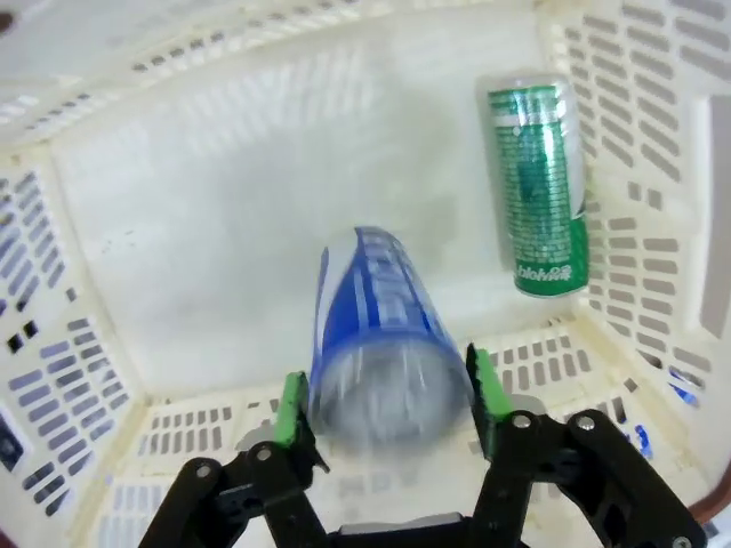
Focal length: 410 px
The spot at pixel (246,191) is how far from the camera? Answer: 25.9 cm.
Is the green can located at (538,190) in excess of 17 cm from the lens? Answer yes or no. Answer: Yes.
depth from camera for the spot at pixel (568,87) Answer: 19.9 cm.
